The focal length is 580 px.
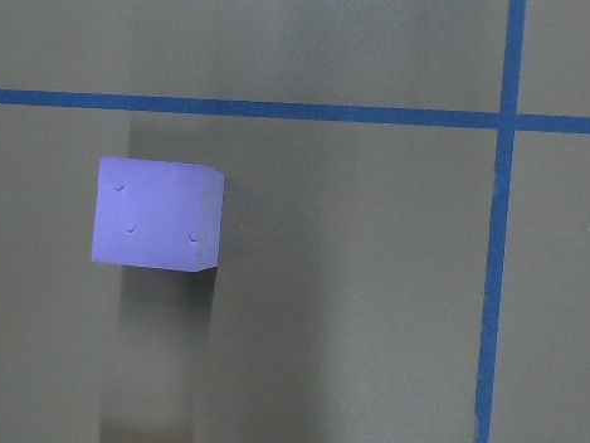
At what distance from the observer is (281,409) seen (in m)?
0.376

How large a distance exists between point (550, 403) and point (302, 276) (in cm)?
17.1

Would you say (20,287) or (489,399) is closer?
(489,399)

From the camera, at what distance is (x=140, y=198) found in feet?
1.061

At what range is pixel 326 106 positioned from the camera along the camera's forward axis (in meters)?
0.377

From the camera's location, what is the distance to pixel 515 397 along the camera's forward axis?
1.200ft

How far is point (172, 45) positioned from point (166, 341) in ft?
0.648

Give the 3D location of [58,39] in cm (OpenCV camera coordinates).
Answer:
(-16.2, -12.5, 39.1)

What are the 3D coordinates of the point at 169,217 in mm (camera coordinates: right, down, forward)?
(-70, -2, 322)

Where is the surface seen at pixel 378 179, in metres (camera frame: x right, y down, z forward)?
(0.053, -0.027, 0.374)

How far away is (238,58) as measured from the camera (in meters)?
0.382

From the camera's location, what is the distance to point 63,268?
0.389 m

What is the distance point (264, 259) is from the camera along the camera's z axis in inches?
14.90

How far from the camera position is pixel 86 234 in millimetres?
388

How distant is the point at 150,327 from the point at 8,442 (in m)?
0.131

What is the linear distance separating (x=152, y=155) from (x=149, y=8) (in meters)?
0.099

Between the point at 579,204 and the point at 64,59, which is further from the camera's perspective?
the point at 64,59

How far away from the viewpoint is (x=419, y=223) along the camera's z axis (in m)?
0.371

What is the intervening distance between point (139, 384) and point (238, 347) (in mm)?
73

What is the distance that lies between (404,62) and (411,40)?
14 millimetres
